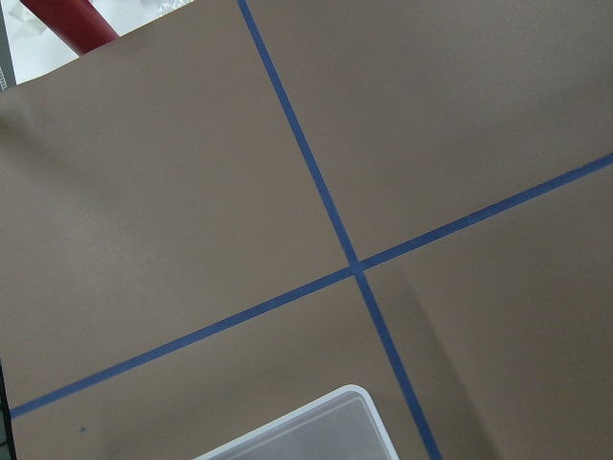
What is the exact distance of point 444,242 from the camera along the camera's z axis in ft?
1.419

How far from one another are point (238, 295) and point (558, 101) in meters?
0.378

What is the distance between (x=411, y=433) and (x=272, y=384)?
134mm

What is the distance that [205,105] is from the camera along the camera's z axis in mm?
524

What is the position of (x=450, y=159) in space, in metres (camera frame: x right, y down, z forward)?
(0.146, -0.074, 0.452)

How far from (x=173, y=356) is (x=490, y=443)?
12.10 inches

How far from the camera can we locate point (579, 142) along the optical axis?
43.2cm

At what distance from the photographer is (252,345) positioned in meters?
0.442

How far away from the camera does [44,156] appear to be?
54.9 cm

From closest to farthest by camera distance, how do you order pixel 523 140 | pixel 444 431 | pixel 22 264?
pixel 444 431
pixel 523 140
pixel 22 264

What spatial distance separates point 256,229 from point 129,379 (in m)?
0.200

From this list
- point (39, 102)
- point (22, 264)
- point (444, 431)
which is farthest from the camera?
point (39, 102)

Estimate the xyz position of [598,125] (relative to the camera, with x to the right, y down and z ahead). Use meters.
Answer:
(0.284, -0.105, 0.433)

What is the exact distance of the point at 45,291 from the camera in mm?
501

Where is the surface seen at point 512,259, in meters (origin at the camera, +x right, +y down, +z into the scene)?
(0.193, 0.025, 0.417)

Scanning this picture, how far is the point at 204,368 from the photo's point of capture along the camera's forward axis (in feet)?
1.459

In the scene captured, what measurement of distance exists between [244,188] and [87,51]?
32.9 cm

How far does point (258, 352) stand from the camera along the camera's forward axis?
0.439 m

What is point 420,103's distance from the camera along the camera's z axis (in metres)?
0.474

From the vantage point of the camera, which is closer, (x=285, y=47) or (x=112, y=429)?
(x=112, y=429)

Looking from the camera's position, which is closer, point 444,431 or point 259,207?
point 444,431

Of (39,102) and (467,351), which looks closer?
(467,351)

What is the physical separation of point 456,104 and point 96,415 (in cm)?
49.0
